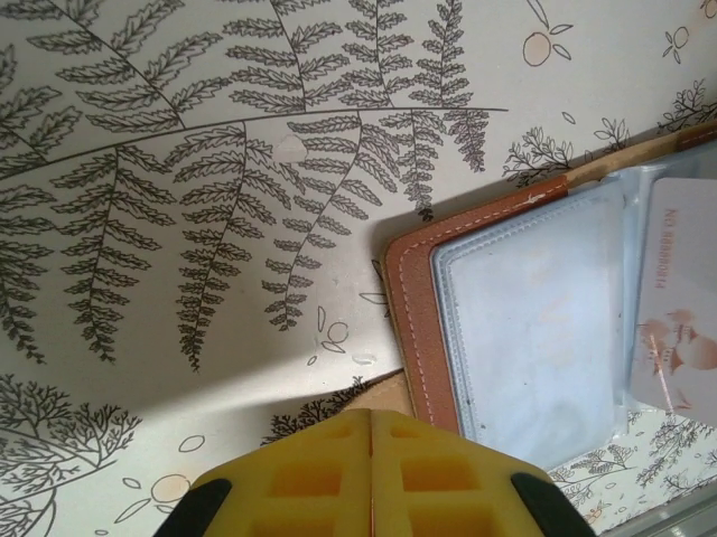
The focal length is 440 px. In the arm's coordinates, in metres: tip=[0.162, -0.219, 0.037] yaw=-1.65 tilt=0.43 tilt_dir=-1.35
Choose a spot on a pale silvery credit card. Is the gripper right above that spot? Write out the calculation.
Pale silvery credit card: at (676, 340)
Where the gripper would land: (330, 369)
Gap right in the picture ~ 0.107 m
Gap up in the picture ~ -0.005 m, ignoring height (the point only appears above the landing spot because of the viewpoint)
Picture right, in the arm's axes = (cos(yaw), sin(yaw)) = (cos(-1.65), sin(-1.65)) = (-0.079, -0.997)
Picture up, in the arm's axes = (-sin(yaw), cos(yaw)) = (0.997, -0.079)
Move = gap right * picture right + gap up * picture up = 0.107 * (-0.079, -0.997) + (-0.005) * (0.997, -0.079) = (-0.013, -0.106) m
New position = tip + move = (0.162, -0.219) + (-0.013, -0.106) = (0.149, -0.325) m
Distance to move = sqrt((-0.013)**2 + (-0.106)**2) = 0.107 m
Lined up (within 0.02 m)? 0.107 >= 0.02, so no
